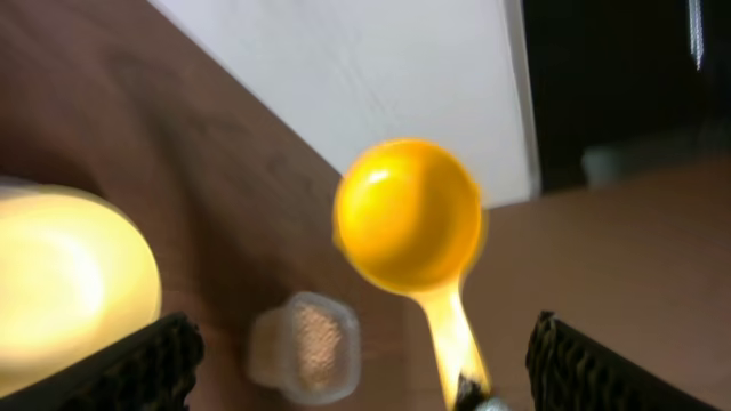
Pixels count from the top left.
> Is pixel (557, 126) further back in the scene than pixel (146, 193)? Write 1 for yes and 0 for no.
1
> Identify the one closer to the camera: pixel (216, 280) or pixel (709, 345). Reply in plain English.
Comparing pixel (216, 280) with pixel (709, 345), the nearer to the camera is pixel (216, 280).
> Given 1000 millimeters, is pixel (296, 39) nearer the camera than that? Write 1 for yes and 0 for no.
1
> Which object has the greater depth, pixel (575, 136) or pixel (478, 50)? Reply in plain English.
As for pixel (575, 136) and pixel (478, 50), the farther away is pixel (575, 136).
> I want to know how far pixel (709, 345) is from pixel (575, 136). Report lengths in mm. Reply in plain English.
The Euclidean distance from pixel (709, 345) to pixel (575, 136) measures 444 millimeters.
